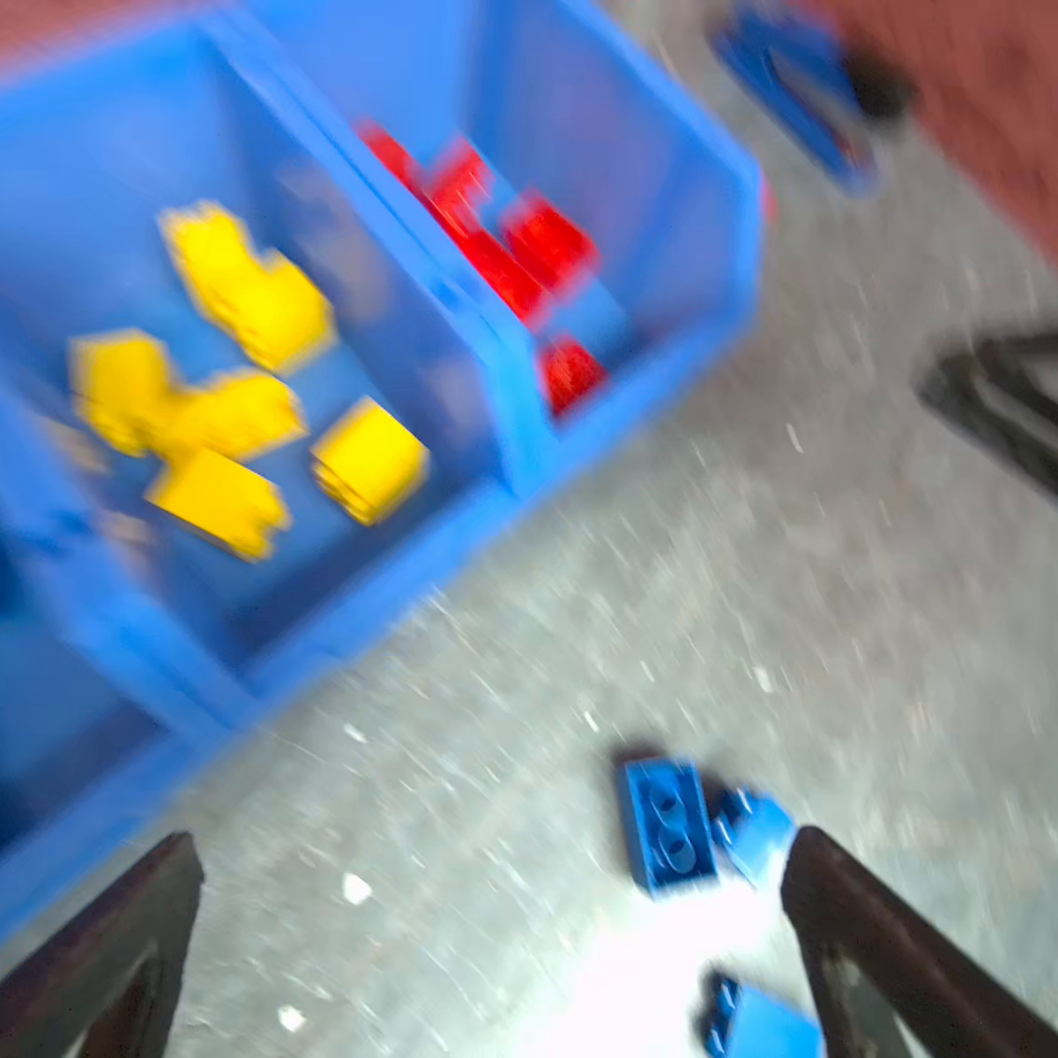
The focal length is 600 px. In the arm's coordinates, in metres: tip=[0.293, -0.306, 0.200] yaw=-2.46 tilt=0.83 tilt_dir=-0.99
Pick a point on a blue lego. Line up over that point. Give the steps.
Blue lego: at (671, 853)
Where the gripper would land: (438, 803)
Offset right in the picture ~ 0.102 m
Offset up in the picture ~ -0.020 m
Picture right, in the arm's axes = (cos(yaw), sin(yaw)) = (cos(-2.46), sin(-2.46)) = (-0.777, -0.630)
Picture up, in the arm's axes = (-sin(yaw), cos(yaw)) = (0.630, -0.777)
Move = offset right * picture right + offset up * picture up = 0.102 * (-0.777, -0.630) + (-0.020) * (0.630, -0.777) = (-0.092, -0.049) m
Target = tip + move = (0.293, -0.306) + (-0.092, -0.049) = (0.201, -0.355) m
Distance to move = sqrt((-0.092)**2 + (-0.049)**2) = 0.104 m
Lined up before the move (within 0.02 m)? 0.104 >= 0.02, so no
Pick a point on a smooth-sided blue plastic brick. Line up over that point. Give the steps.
Smooth-sided blue plastic brick: at (754, 828)
Where the gripper would land: (438, 803)
Offset right in the picture ~ 0.135 m
Offset up in the picture ~ -0.009 m
Picture right, in the arm's axes = (cos(yaw), sin(yaw)) = (cos(-2.46), sin(-2.46)) = (-0.777, -0.630)
Picture up, in the arm's axes = (-sin(yaw), cos(yaw)) = (0.630, -0.777)
Move = offset right * picture right + offset up * picture up = 0.135 * (-0.777, -0.630) + (-0.009) * (0.630, -0.777) = (-0.111, -0.078) m
Target = tip + move = (0.293, -0.306) + (-0.111, -0.078) = (0.182, -0.384) m
Distance to move = sqrt((-0.111)**2 + (-0.078)**2) = 0.136 m
Lined up before the move (within 0.02 m)? 0.136 >= 0.02, so no
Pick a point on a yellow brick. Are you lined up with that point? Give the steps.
Yellow brick: at (371, 457)
Where the gripper would land: (438, 803)
Offset right in the picture ~ -0.037 m
Offset up in the picture ~ 0.142 m
Picture right, in the arm's axes = (cos(yaw), sin(yaw)) = (cos(-2.46), sin(-2.46)) = (-0.777, -0.630)
Picture up, in the arm's axes = (-sin(yaw), cos(yaw)) = (0.630, -0.777)
Move = offset right * picture right + offset up * picture up = -0.037 * (-0.777, -0.630) + 0.142 * (0.630, -0.777) = (0.118, -0.087) m
Target = tip + move = (0.293, -0.306) + (0.118, -0.087) = (0.411, -0.393) m
Distance to move = sqrt(0.118**2 + (-0.087)**2) = 0.147 m
Lined up (within 0.02 m)? 0.147 >= 0.02, so no
